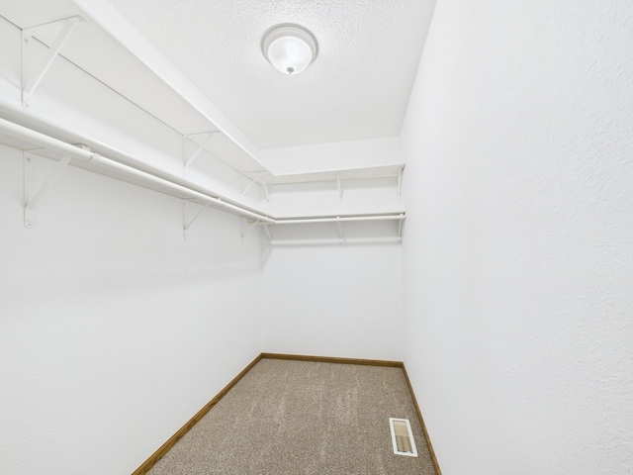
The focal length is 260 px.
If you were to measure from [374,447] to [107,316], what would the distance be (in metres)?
1.75

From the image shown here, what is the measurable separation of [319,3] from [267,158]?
200 centimetres

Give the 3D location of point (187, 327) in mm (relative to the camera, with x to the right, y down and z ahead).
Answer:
(-926, 642, 1895)

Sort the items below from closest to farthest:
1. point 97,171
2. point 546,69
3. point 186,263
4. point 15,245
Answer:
point 546,69
point 15,245
point 97,171
point 186,263

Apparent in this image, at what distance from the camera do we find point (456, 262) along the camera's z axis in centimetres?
108

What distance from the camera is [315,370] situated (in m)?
2.80

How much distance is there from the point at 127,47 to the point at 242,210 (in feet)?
3.94

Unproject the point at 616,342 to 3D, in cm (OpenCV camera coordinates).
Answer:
(43, 15, 38)

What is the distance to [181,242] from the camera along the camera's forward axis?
73.1 inches

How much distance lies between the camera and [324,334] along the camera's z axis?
10.0 ft

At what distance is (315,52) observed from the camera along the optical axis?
166 centimetres

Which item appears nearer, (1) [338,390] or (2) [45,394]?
(2) [45,394]

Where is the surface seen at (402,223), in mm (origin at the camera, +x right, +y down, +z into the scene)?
(901, -151, 2779)

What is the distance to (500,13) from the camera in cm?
69

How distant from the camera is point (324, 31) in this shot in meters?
1.53

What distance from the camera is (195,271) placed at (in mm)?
1992

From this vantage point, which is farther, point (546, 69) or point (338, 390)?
point (338, 390)

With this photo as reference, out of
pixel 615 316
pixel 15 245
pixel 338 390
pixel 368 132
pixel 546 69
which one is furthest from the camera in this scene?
pixel 368 132

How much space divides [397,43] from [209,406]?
2.93 meters

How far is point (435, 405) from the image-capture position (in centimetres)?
148

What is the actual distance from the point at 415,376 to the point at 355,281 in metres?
1.14

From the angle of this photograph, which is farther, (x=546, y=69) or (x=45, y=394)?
(x=45, y=394)

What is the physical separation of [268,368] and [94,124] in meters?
2.59
